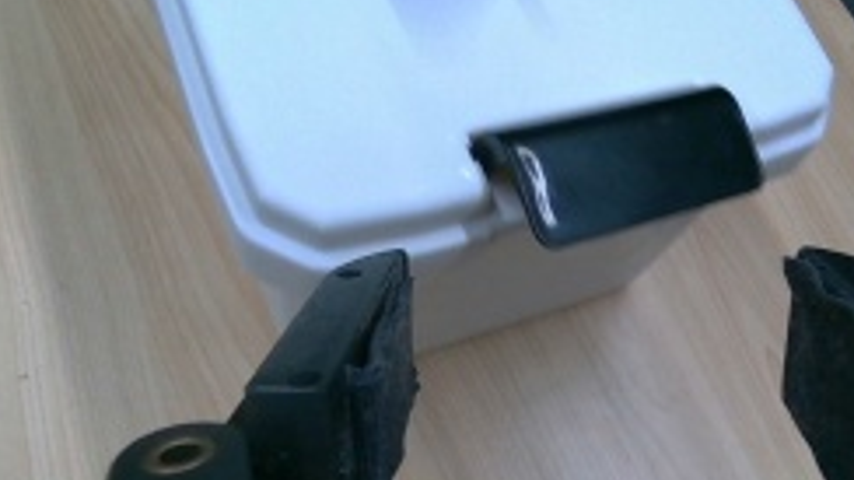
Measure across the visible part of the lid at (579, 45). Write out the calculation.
Physical size ≈ 17.6 cm
Endpoints: (173, 45), (813, 45)
Apparent size = 813 - 173 = 640 px
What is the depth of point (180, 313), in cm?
28.8
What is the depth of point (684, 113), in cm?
18.6
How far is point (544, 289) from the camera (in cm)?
28.5
